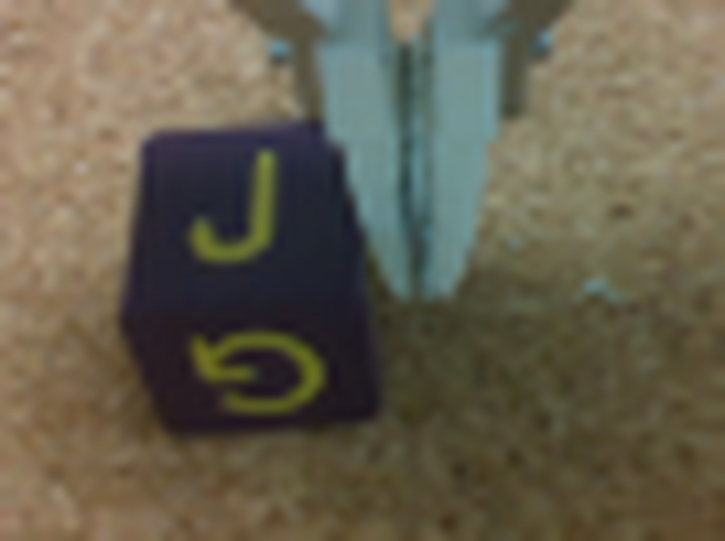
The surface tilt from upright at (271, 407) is 2 degrees.
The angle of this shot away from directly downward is 39 degrees.
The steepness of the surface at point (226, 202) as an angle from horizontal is 2 degrees.
